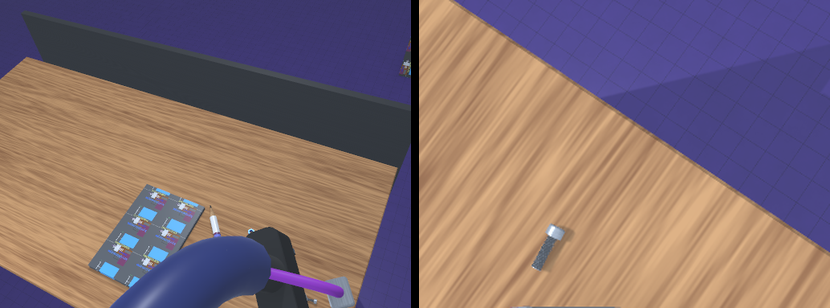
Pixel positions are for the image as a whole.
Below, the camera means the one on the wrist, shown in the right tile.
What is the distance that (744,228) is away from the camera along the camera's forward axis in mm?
328

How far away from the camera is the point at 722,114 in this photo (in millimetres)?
1262

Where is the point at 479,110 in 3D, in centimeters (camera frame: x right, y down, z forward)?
(-8.6, -2.5, 37.8)

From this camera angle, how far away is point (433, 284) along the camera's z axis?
0.359 meters

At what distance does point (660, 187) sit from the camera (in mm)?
343

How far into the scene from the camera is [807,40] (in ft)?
4.125

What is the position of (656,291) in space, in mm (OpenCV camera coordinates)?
(17, 71, 331)

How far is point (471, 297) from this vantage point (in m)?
0.353

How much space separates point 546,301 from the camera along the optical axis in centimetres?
34.3

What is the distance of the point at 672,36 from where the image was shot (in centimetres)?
132.4
